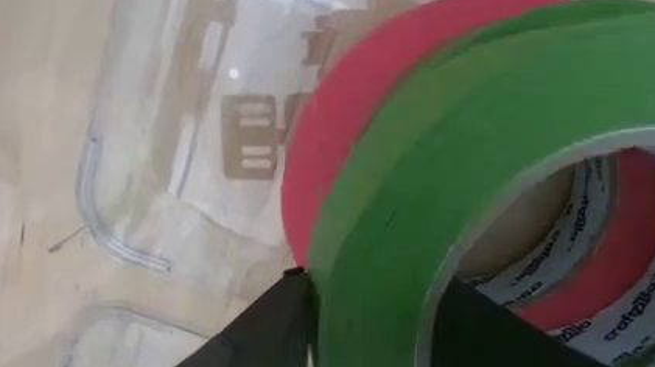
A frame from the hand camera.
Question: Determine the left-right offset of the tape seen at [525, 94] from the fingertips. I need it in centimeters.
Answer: Right by 2.2 cm

